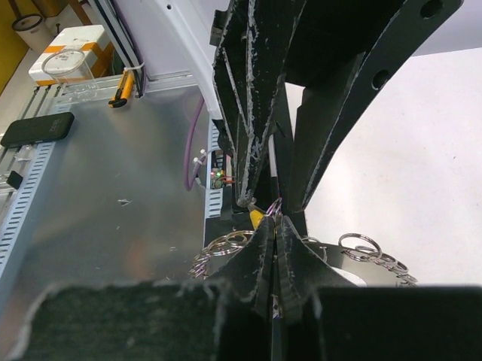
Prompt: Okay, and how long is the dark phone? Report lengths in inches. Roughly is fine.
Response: 6

